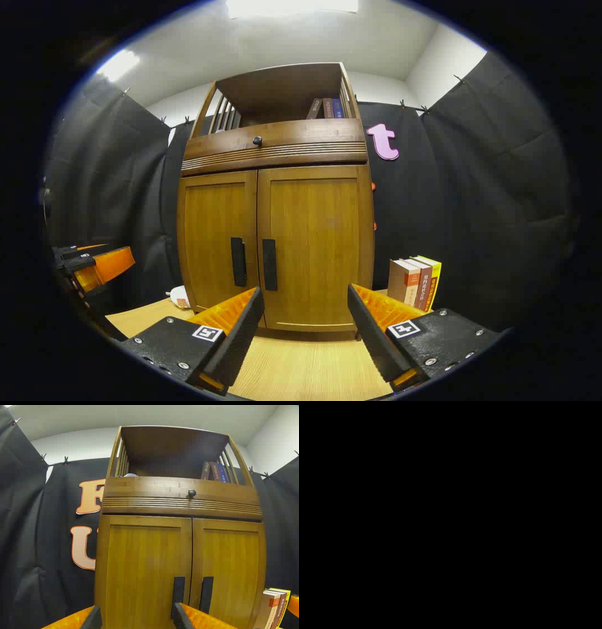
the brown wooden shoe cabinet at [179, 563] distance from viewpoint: 42.6 centimeters
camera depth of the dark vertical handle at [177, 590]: 37.3 centimeters
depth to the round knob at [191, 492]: 48.4 centimeters
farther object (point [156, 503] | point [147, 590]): Point [156, 503]
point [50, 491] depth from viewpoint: 103.6 centimeters
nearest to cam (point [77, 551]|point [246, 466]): Point [246, 466]
